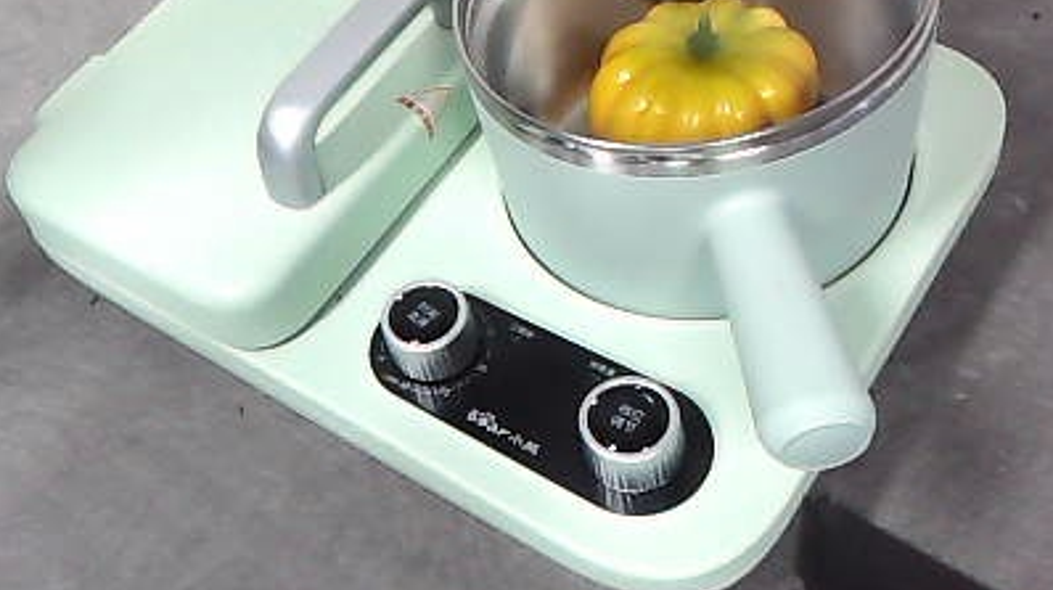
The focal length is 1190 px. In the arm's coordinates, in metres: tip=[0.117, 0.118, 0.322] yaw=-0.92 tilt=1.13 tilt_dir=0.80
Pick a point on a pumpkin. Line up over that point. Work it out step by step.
Pumpkin: pixel (705, 75)
Going straight down, the gripper lands: below the image
Offset right in the image ~ 0.062 m
Offset up in the image ~ 0.272 m
Image right, in the arm's axes = (cos(yaw), sin(yaw)) = (cos(-0.92), sin(-0.92)) = (0.606, -0.796)
Image up, in the arm's axes = (-sin(yaw), cos(yaw)) = (0.796, 0.606)
Move = offset right * image right + offset up * image up = 0.062 * (0.606, -0.796) + 0.272 * (0.796, 0.606) = (0.254, 0.115) m
New position = tip + move = (0.117, 0.118) + (0.254, 0.115) = (0.371, 0.233) m
Length of the move = sqrt(0.254**2 + 0.115**2) = 0.279 m
Already lined up (within 0.02 m)? 0.279 >= 0.02, so no
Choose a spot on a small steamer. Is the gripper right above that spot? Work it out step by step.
Small steamer: pixel (678, 247)
Going straight down, the gripper lands: below the image
Offset right in the image ~ 0.041 m
Offset up in the image ~ 0.207 m
Image right, in the arm's axes = (cos(yaw), sin(yaw)) = (cos(-0.92), sin(-0.92)) = (0.606, -0.796)
Image up, in the arm's axes = (-sin(yaw), cos(yaw)) = (0.796, 0.606)
Move = offset right * image right + offset up * image up = 0.041 * (0.606, -0.796) + 0.207 * (0.796, 0.606) = (0.190, 0.093) m
New position = tip + move = (0.117, 0.118) + (0.190, 0.093) = (0.307, 0.211) m
Length of the move = sqrt(0.190**2 + 0.093**2) = 0.212 m
Lined up (within 0.02 m)? 0.212 >= 0.02, so no
